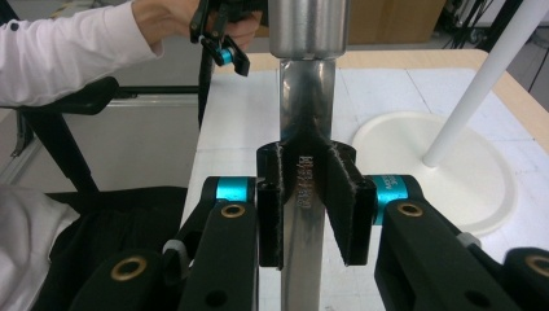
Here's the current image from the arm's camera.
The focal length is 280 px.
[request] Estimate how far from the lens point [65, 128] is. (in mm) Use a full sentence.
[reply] In camera coordinates, point [65, 128] has a depth of 551 mm.
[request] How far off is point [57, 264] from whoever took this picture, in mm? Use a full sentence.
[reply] Looking through the camera, point [57, 264] is about 391 mm away.
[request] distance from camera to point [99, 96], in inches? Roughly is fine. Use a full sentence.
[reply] Point [99, 96] sits 18 in from the camera.
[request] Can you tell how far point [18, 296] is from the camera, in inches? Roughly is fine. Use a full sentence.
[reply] From the lens, point [18, 296] is about 14 in away.
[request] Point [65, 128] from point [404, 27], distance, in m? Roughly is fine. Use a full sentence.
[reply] The distance separating point [65, 128] and point [404, 27] is roughly 2.06 m.
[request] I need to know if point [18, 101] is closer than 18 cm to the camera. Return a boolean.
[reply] False
